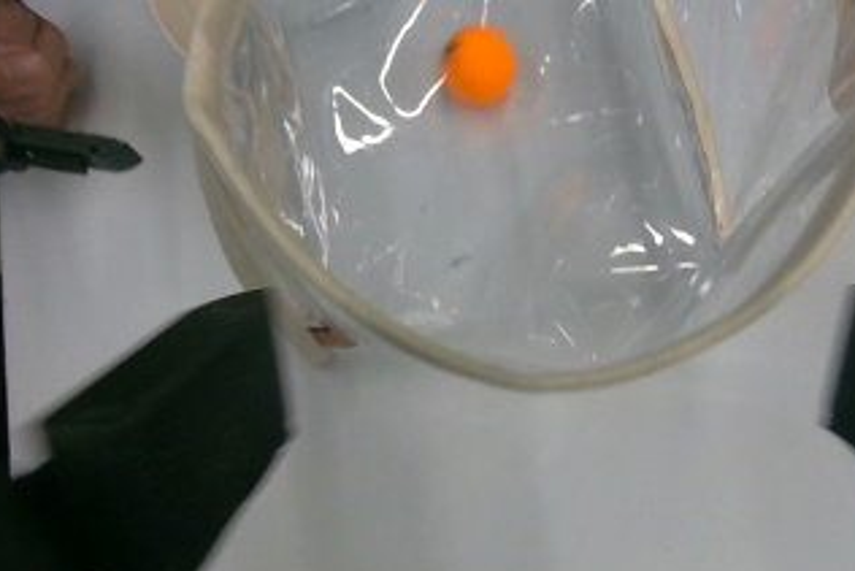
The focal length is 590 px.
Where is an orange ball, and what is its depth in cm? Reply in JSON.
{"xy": [480, 63], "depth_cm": 32.3}
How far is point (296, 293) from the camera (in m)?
0.220
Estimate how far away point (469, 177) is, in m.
0.331
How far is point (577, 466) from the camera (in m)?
0.307
